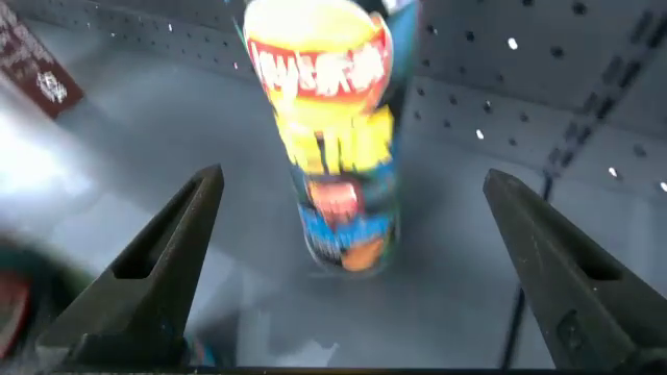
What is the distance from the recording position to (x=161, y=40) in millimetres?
392

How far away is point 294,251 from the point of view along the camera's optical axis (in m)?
0.253

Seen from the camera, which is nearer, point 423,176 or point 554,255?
point 554,255

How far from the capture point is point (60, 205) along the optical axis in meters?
0.312

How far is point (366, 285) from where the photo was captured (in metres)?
0.231

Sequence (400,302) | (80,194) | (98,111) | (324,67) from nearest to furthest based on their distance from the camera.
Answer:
1. (324,67)
2. (400,302)
3. (80,194)
4. (98,111)

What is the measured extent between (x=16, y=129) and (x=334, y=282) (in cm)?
42.3

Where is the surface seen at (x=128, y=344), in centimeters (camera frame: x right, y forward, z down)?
(-3.7, 6.4, 2.9)

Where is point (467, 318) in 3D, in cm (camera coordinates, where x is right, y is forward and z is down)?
(8.7, 21.2, 7.9)

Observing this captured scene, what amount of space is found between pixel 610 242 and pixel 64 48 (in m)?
0.653

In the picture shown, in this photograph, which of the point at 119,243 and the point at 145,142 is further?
the point at 145,142

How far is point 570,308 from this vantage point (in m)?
0.076

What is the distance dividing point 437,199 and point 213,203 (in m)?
0.197

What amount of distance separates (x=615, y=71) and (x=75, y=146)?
0.467 m

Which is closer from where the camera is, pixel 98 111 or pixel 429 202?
pixel 429 202

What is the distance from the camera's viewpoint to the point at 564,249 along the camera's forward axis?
0.083 meters

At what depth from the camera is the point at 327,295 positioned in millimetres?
230

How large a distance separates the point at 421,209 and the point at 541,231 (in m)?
0.174

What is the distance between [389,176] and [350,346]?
4.68 inches

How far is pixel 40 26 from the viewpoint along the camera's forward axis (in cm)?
51.0

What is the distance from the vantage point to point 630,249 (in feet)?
0.740

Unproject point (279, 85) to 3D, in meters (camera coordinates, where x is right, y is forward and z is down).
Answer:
(-0.016, 0.109, -0.034)

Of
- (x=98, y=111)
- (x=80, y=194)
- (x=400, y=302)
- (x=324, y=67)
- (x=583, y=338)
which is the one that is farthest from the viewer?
(x=98, y=111)
